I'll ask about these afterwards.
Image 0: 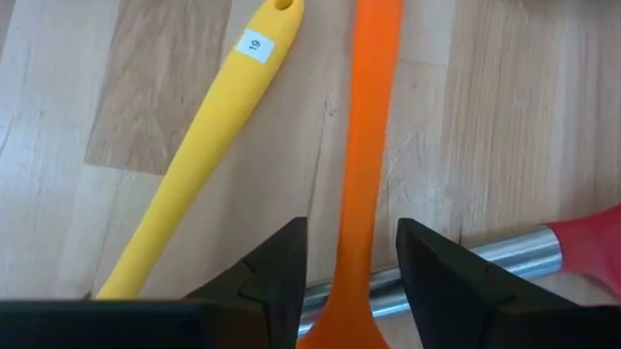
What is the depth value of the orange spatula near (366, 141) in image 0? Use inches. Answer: roughly 4.5 in
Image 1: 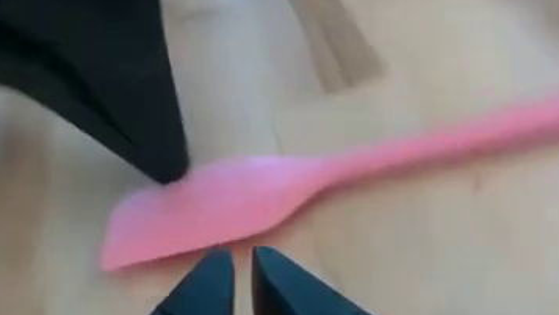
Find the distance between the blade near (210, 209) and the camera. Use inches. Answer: roughly 6.1 in
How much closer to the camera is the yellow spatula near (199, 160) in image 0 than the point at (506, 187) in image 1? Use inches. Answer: 1.5 in
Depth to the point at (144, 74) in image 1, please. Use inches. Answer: roughly 5.9 in
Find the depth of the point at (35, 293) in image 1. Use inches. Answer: roughly 5.7 in
